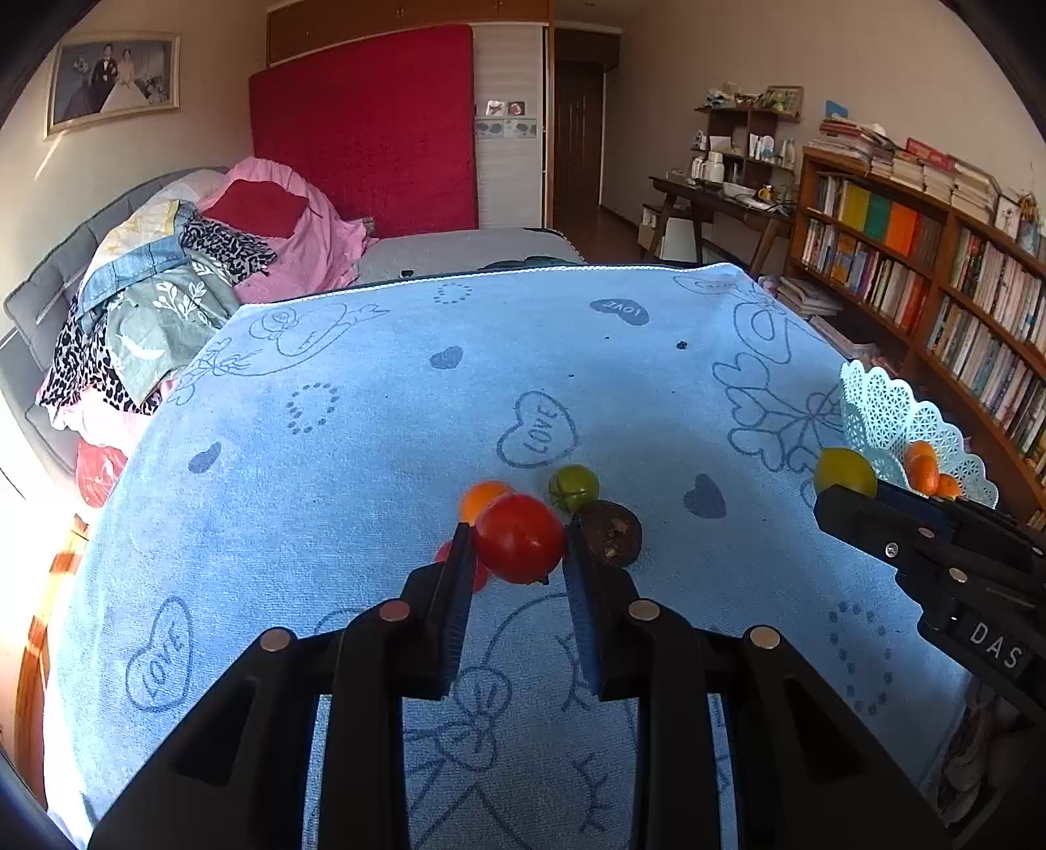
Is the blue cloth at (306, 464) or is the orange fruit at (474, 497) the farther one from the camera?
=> the blue cloth
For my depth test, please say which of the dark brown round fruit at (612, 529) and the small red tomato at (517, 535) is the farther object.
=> the dark brown round fruit
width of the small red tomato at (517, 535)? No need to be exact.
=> 3 cm
